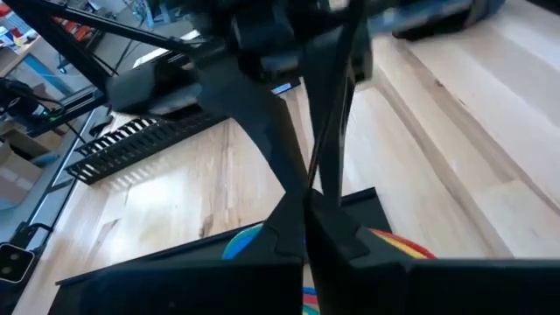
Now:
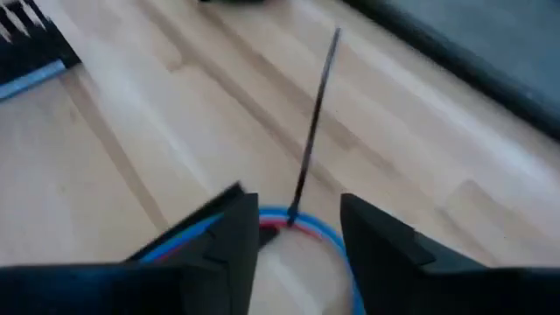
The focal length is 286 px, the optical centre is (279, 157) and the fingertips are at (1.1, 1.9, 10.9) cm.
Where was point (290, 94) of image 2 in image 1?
[456, 119]
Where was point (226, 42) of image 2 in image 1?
[411, 73]
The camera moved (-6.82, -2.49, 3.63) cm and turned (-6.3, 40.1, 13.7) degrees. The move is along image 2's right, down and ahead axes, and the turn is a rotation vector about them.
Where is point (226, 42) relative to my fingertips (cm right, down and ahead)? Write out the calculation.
In image 1: (411, 73)
Lens distortion: small
Without the rotation = (411, 73) rotated by (6.3, -40.1, -13.7) degrees = (175, 36)
Shift in x = 175 - 226 = -51 px
Pixels from centre = 175 - 279 = -104 px
Depth = (focal length · move right - pixels from centre · move ahead) / shift = (286 · (-6.82) - (-104) · 3.63) / (-51) = (-1950.52 - (-377.52)) / (-51) = -1573 / (-51) = 30.8 cm
Right of the camera = (x - centre x) · depth / focal length = (226 - 279) · 30.8 / 286 = -5.7 cm
Down from the camera = (y - centre y) · depth / focal length = (42 - 157) · 30.8 / 286 = -12.4 cm
Offset = (right, down, depth) - fingertips = (-5.7, -12.4, 30.8) - (1.1, 1.9, 10.9) = (-6.8, -14.3, 19.9) cm
Would the fingertips close on that exact spot? no
